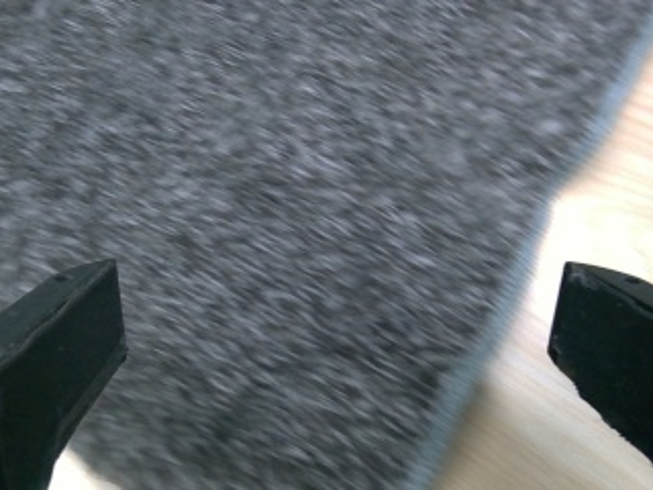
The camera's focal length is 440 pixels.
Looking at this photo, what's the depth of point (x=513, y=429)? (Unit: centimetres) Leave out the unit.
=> 11.0
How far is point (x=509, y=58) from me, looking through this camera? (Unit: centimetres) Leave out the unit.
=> 16.7
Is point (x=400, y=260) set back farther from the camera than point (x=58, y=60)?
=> no
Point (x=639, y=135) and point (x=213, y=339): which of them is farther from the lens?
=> point (x=639, y=135)
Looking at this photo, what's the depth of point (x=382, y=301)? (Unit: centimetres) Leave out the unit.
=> 12.5
